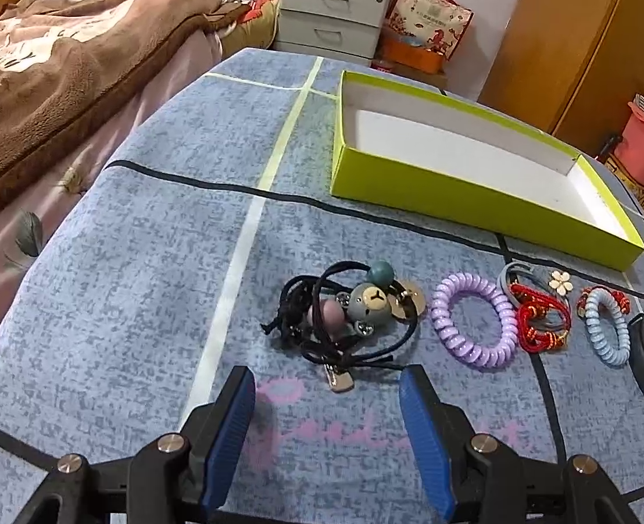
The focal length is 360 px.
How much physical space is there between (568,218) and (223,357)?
8.96 inches

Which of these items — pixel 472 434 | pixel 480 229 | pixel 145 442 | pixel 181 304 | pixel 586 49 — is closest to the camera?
pixel 472 434

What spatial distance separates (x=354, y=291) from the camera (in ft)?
0.51

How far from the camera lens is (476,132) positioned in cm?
31.1

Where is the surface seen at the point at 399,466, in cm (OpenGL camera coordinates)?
(2.8, -7.3, -11.2)

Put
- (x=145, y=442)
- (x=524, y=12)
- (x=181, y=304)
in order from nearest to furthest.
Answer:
(x=145, y=442), (x=181, y=304), (x=524, y=12)

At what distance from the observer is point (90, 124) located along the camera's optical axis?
0.40 m

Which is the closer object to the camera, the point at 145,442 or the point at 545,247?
the point at 145,442

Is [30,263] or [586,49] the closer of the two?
[30,263]

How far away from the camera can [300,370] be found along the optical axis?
0.14m

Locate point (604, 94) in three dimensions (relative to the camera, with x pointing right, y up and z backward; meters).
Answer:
(0.888, 0.548, -0.772)

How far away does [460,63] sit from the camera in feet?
5.00

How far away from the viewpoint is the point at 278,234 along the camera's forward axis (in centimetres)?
17.9

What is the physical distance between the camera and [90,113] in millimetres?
397

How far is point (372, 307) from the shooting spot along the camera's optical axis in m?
0.15

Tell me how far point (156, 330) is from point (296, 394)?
2.42 inches

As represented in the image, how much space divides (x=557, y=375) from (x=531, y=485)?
0.12m

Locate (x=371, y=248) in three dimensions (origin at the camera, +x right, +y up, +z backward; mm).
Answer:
(25, 7, -185)

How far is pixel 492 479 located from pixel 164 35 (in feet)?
2.47

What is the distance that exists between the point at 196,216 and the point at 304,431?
116 millimetres

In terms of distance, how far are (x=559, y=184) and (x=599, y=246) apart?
0.12m

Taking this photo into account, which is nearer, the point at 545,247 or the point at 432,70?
the point at 545,247

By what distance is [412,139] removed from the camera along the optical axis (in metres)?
0.28
